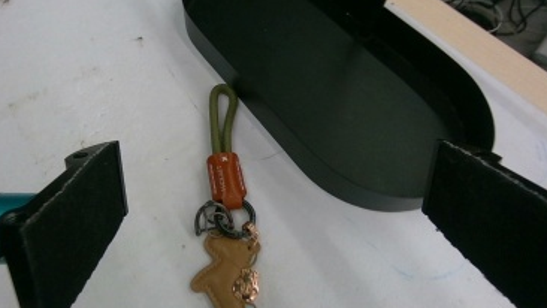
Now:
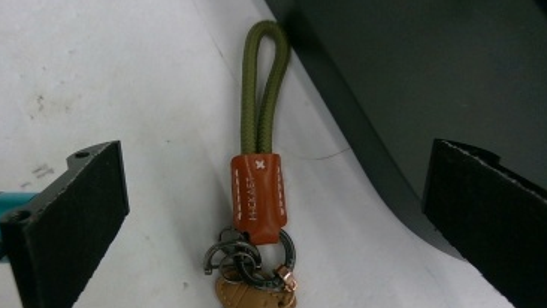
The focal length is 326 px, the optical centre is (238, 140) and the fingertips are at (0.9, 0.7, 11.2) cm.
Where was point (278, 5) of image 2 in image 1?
[228, 76]
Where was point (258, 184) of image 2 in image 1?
[224, 170]
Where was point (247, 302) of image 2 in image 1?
[226, 249]
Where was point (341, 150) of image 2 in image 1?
[277, 152]
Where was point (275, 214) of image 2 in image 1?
[238, 189]
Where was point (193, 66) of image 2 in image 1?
[179, 114]
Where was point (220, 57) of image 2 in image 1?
[195, 108]
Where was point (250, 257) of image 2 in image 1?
[225, 216]
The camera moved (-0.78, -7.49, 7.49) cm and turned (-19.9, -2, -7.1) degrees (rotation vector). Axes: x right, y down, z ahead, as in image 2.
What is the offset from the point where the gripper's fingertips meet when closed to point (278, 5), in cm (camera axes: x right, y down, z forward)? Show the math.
Match in image 1: (228, 76)
Lens distortion: small
Corrected for the turn = (228, 76) rotated by (19.9, 2, 7.1) degrees = (256, -56)
Disparity in y = -56 - 5 = -61 px
Pixels from centre = -56 - 140 = -196 px
Depth = (focal length * move down - pixels from centre * move ahead) / disparity = (326 * (-7.49) - (-196) * 7.49) / (-61) = (-2441.74 - (-1468.04)) / (-61) = -973.7 / (-61) = 16.0 cm
Right of the camera = (x - centre x) * depth / focal length = (278 - 238) * 16.0 / 326 = 2.0 cm
Down from the camera = (y - centre y) * depth / focal length = (5 - 140) * 16.0 / 326 = -6.6 cm
Offset = (right, down, depth) - fingertips = (2.0, -6.6, 16.0) - (0.9, 0.7, 11.2) = (1.1, -7.3, 4.8) cm
Would the fingertips close on that exact spot? no
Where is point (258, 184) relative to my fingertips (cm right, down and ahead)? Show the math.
Match in image 1: (224, 170)
Lens distortion: small
Corrected for the turn = (224, 170) rotated by (19.9, 2, 7.1) degrees = (239, 54)
Disparity in y = 54 - 184 = -130 px
Pixels from centre = 54 - 140 = -86 px
Depth = (focal length * move down - pixels from centre * move ahead) / disparity = (326 * (-7.49) - (-86) * 7.49) / (-130) = (-2441.74 - (-644.14)) / (-130) = -1797.6 / (-130) = 13.8 cm
Right of the camera = (x - centre x) * depth / focal length = (258 - 238) * 13.8 / 326 = 0.8 cm
Down from the camera = (y - centre y) * depth / focal length = (184 - 140) * 13.8 / 326 = 1.9 cm
Offset = (right, down, depth) - fingertips = (0.8, 1.9, 13.8) - (0.9, 0.7, 11.2) = (-0.1, 1.2, 2.6) cm
Would the fingertips close on that exact spot? no
